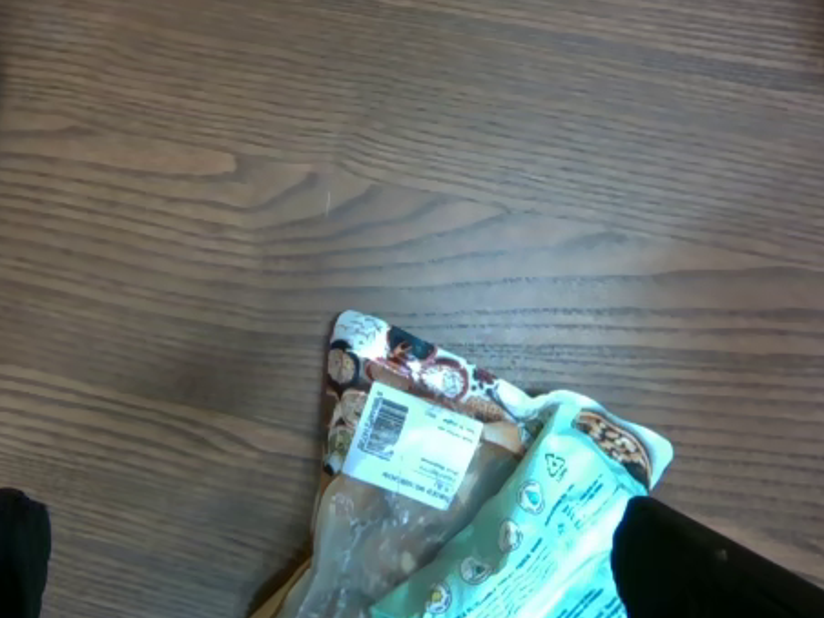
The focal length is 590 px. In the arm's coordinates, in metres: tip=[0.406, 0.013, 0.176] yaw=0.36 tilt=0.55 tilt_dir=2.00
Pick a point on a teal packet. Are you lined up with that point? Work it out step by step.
Teal packet: at (513, 584)
Spot straight below the gripper: (335, 431)
Offset right in the image ~ 0.067 m
Offset up in the image ~ -0.054 m
Image right, in the arm's axes = (cos(yaw), sin(yaw)) = (cos(0.36), sin(0.36)) = (0.936, 0.352)
Image up, in the arm's axes = (-sin(yaw), cos(yaw)) = (-0.352, 0.936)
Move = offset right * image right + offset up * image up = 0.067 * (0.936, 0.352) + (-0.054) * (-0.352, 0.936) = (0.082, -0.027) m
New position = tip + move = (0.406, 0.013) + (0.082, -0.027) = (0.488, -0.014) m
Distance to move = sqrt(0.082**2 + (-0.027)**2) = 0.086 m
Lined up (within 0.02 m)? 0.086 >= 0.02, so no
